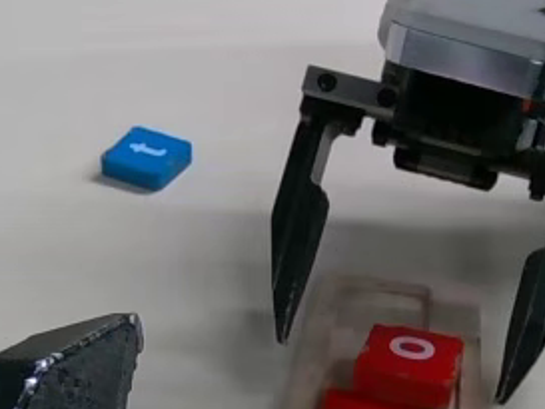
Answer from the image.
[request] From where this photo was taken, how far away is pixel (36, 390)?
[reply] 2.9 inches
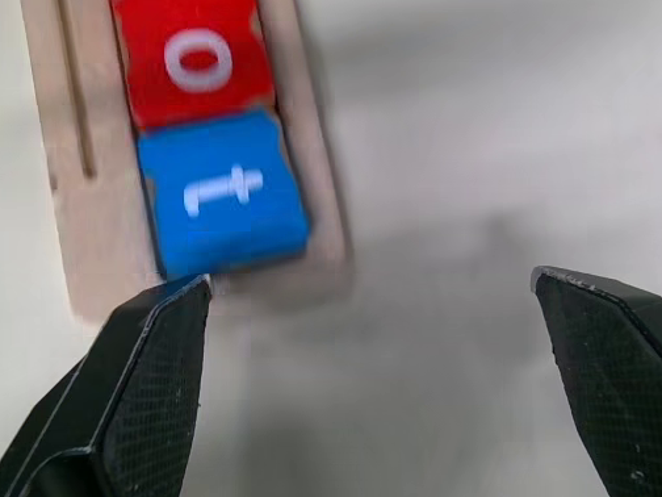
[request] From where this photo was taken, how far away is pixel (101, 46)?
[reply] 4.7 inches
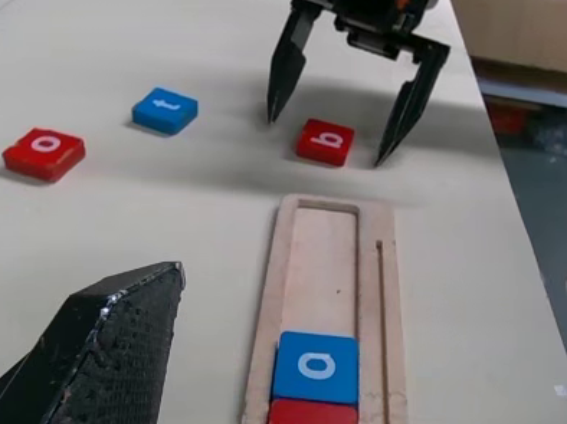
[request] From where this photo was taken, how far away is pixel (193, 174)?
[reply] 13.5 inches
